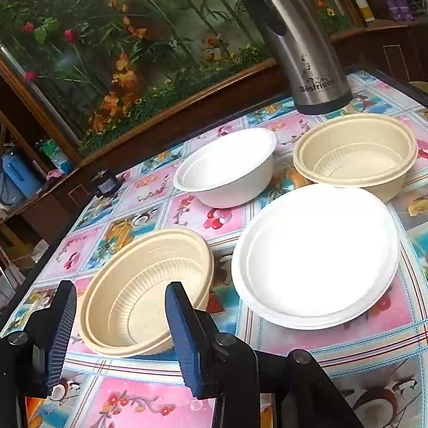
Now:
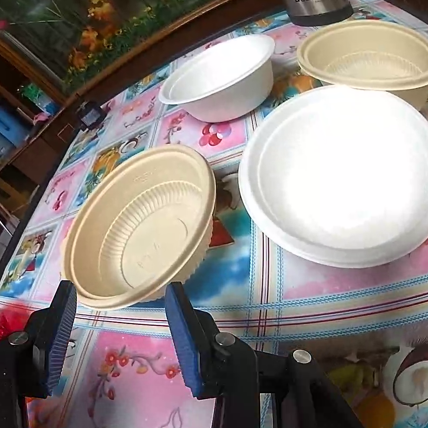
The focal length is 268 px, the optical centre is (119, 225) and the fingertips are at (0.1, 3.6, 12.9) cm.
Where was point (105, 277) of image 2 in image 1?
[113, 332]
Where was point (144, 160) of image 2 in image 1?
[156, 238]
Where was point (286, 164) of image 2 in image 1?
[272, 250]
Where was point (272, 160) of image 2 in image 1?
[261, 246]
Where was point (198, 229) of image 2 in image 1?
[197, 299]
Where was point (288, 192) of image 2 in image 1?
[270, 273]
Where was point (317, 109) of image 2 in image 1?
[303, 205]
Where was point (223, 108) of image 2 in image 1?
[227, 196]
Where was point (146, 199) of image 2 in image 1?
[154, 271]
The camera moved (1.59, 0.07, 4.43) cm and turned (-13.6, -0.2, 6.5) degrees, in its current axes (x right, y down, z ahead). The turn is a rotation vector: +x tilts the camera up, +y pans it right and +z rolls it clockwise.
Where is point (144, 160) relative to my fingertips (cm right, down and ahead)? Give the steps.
In image 1: (156, 238)
Lens distortion: small
With the camera's turn undone = (156, 238) rotated by (13.6, 0.2, -6.5) degrees = (155, 169)
Parallax in x = 155 − 144 = 11 px
Pixels from centre = 155 − 119 = 36 px
Depth = (focal length × move right − pixels from centre × move ahead) / parallax = (268 × 1.59 − 36 × 4.43) / 11 = (426.12 − 159.48) / 11 = 266.64 / 11 = 24.2 cm
Right of the camera ≈ 2.4 cm
Down from the camera ≈ -6.1 cm
From the fingertips = (right, down, depth) − fingertips = (2.4, -6.1, 24.2) − (0.1, 3.6, 12.9) = (2.3, -9.7, 11.3) cm
Would the fingertips close on that exact spot? no
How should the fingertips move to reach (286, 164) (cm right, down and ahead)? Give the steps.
In image 1: (272, 250)
Lens distortion: too large to triangulate
Estimated depth ≈ 14.8 cm
Right of the camera ≈ 11.0 cm
Down from the camera ≈ -4.0 cm
From the fingertips = (right, down, depth) − fingertips = (11.0, -4.0, 14.8) − (0.1, 3.6, 12.9) = (10.9, -7.6, 1.9) cm
Would the fingertips close on that exact spot? no
